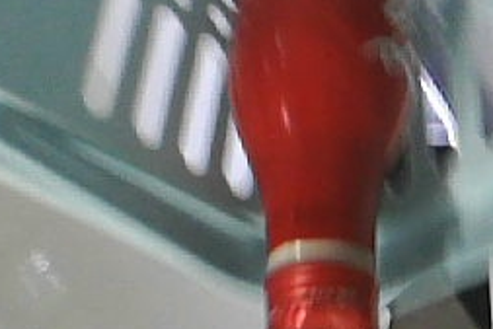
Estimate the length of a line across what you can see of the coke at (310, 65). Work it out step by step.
Real size ≈ 4.9 cm
Opposite edges: (232, 65), (412, 65)
Size in pixels = 412 − 232 = 180 px
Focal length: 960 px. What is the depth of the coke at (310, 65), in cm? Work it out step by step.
Depth = focal length × real size ÷ size in pixels = 960 × 4.9 ÷ 180 = 26.1 cm
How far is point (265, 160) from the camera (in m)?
0.250
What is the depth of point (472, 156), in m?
0.267
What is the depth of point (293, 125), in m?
0.248
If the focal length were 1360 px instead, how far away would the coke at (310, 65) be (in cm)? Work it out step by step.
Depth = focal length × real size ÷ size in pixels = 1360 × 4.9 ÷ 180 = 37.0 cm
